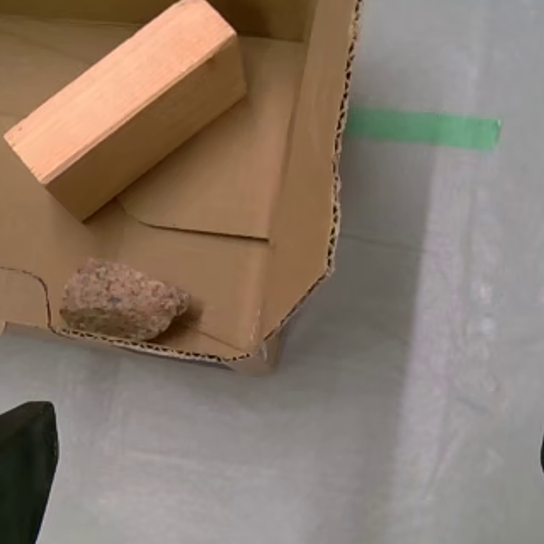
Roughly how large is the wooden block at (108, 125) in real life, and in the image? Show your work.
Real size ≈ 12.3 cm
Opposite edges: (39, 180), (231, 31)
Size in the image = √((231 − 39)² + (180 − 31)²) = 243 px
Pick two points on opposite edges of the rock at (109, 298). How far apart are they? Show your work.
Real size ≈ 6.5 cm
Opposite edges: (65, 290), (180, 313)
Size in the image = √((180 − 65)² + (313 − 290)²) = 117 px
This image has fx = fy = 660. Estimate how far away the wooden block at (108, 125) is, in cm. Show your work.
Depth = focal length × real size ÷ size in the image = 660 × 12.3 ÷ 243 = 33.4 cm
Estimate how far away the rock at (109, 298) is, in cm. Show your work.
Depth = focal length × real size ÷ size in the image = 660 × 6.5 ÷ 117 = 36.7 cm
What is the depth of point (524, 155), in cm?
37.3
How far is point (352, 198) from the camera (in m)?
0.379
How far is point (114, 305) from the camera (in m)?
0.354
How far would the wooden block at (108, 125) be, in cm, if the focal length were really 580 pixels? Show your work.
Depth = focal length × real size ÷ size in the image = 580 × 12.3 ÷ 243 = 29.4 cm
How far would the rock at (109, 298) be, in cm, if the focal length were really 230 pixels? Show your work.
Depth = focal length × real size ÷ size in the image = 230 × 6.5 ÷ 117 = 12.8 cm
